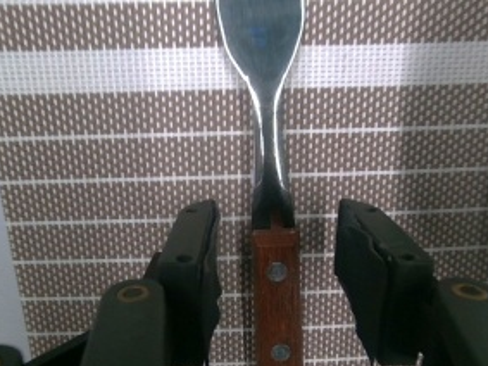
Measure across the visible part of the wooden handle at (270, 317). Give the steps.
Actual size ≈ 1.4 cm
Edge pixels: (254, 318), (300, 316)
Size in the image = √((300 − 254)² + (318 − 316)²) = 46 px
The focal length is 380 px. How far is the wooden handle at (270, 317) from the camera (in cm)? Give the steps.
Distance = focal length × actual size ÷ size in the image = 380 × 1.4 ÷ 46 = 11.6 cm
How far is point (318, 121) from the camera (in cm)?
10.8
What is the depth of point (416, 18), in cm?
10.2
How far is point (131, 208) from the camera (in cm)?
11.3
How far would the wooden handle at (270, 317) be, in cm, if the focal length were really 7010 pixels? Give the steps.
Distance = focal length × actual size ÷ size in the image = 7010 × 1.4 ÷ 46 = 213.3 cm
